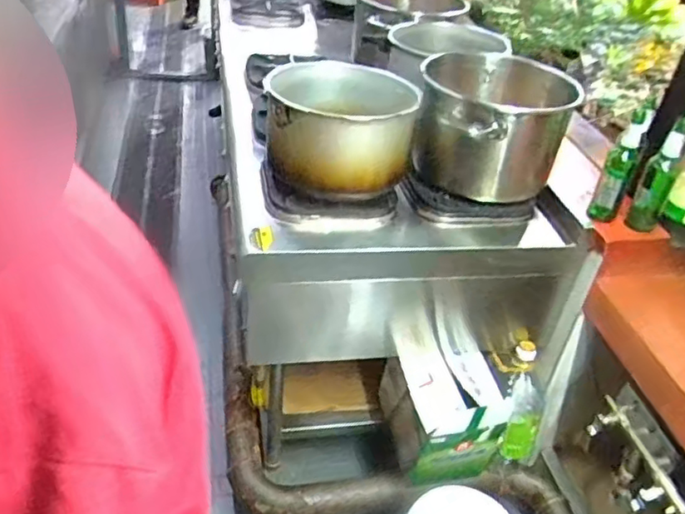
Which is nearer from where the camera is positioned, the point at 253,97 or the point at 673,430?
the point at 673,430

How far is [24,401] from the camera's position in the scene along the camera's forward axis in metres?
0.292

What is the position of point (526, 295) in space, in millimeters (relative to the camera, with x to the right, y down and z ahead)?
(462, 97, 1579)

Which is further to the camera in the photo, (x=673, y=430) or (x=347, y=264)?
(x=347, y=264)

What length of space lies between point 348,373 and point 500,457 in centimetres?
47.1

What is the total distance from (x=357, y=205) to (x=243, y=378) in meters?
0.627

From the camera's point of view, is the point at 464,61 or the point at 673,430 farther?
the point at 464,61

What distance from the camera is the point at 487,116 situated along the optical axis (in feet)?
4.291

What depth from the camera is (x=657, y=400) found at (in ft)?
3.963

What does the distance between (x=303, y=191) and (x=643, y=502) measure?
903 millimetres

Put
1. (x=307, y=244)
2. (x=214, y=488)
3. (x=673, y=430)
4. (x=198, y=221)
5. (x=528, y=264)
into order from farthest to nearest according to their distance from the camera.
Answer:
(x=198, y=221)
(x=214, y=488)
(x=528, y=264)
(x=307, y=244)
(x=673, y=430)

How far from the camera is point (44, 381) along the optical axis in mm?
295

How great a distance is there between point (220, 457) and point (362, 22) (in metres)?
1.413

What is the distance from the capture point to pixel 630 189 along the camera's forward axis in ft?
4.816

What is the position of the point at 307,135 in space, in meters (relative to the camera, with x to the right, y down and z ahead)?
(-0.070, -0.242, 1.251)

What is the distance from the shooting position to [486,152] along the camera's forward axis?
55.59 inches

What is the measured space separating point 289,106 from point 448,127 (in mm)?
372

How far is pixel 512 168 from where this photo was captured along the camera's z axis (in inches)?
58.05

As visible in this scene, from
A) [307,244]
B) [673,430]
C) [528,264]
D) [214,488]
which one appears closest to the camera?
[673,430]

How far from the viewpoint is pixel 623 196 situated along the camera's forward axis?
4.836 ft

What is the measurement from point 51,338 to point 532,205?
1.437 m

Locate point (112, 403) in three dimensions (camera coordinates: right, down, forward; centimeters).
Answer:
(-11.5, 7.3, 31.4)

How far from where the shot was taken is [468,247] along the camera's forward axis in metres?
1.528
